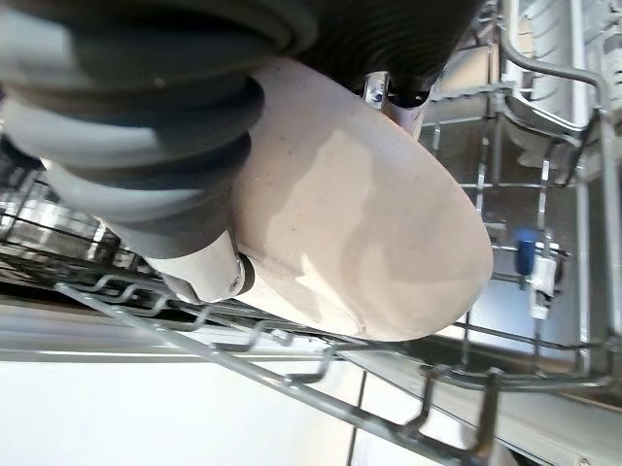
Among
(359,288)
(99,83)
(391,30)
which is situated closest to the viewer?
(99,83)

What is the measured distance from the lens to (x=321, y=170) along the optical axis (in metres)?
0.087

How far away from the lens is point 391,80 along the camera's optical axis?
0.311 ft

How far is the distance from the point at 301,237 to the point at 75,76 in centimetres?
6.7

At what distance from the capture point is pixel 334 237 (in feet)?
0.314

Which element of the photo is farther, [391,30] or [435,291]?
[435,291]

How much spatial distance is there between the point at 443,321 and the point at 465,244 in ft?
0.103

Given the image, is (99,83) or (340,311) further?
(340,311)

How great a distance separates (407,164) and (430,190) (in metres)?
0.011

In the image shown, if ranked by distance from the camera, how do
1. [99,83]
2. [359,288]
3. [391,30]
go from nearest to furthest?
[99,83] < [391,30] < [359,288]

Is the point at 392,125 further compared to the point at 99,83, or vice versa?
the point at 392,125

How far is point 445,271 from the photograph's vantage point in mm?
100

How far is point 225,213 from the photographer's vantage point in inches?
3.04

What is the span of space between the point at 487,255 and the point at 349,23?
0.089 meters

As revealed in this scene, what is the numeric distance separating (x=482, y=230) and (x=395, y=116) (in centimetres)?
5.0

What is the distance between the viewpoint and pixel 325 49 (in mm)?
80

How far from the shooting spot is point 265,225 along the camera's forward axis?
0.097m

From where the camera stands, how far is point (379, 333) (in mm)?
117

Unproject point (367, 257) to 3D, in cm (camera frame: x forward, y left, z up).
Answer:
(9.8, -2.3, -0.3)

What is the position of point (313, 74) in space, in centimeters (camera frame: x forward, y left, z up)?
(8.0, -0.4, 4.5)

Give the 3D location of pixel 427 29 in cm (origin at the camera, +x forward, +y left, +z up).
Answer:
(7.3, -3.1, 5.2)

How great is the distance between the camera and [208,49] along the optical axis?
0.045 m

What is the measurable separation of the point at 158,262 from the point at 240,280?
29 mm
